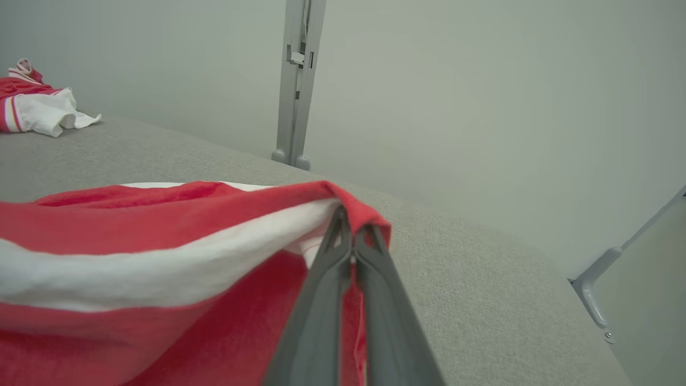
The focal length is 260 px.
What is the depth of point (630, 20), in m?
0.462
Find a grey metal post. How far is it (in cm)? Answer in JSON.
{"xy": [294, 81], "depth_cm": 63.3}
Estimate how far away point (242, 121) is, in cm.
71.0
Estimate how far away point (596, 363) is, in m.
0.263
